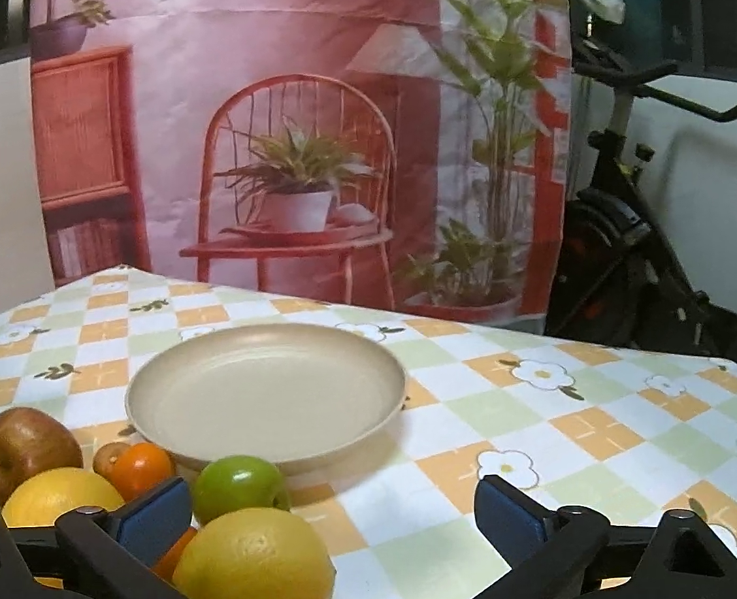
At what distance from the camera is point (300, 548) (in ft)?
0.522

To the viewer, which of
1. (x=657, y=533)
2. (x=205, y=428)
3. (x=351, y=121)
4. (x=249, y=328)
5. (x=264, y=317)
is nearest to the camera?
(x=657, y=533)

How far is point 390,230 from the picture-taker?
1.097 meters

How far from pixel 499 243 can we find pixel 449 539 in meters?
1.063

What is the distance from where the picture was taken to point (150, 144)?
33.11 inches

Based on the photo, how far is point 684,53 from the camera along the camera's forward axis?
1.211m

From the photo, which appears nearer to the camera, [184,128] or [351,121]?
[184,128]

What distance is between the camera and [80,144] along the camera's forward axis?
782 millimetres

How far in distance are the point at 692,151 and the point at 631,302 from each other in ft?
1.720

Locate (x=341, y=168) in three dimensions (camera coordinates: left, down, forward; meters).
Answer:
(0.054, -0.279, 1.008)

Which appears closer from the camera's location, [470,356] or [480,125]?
[470,356]

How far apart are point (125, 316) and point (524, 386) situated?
0.425 metres

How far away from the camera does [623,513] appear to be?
0.761 ft

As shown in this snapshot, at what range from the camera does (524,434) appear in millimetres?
313

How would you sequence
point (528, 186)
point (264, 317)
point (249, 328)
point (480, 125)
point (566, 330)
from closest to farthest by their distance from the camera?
point (249, 328)
point (264, 317)
point (480, 125)
point (528, 186)
point (566, 330)

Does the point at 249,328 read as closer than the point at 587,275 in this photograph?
Yes

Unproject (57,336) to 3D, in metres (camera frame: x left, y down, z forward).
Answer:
(0.336, 0.030, 0.453)

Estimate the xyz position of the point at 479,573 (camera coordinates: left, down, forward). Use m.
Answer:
(-0.055, 0.126, 0.199)

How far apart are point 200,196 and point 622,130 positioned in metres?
1.054

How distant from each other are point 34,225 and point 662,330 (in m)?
1.617

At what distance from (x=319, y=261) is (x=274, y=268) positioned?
0.099 m

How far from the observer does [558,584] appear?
0.203 feet

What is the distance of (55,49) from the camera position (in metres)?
0.701
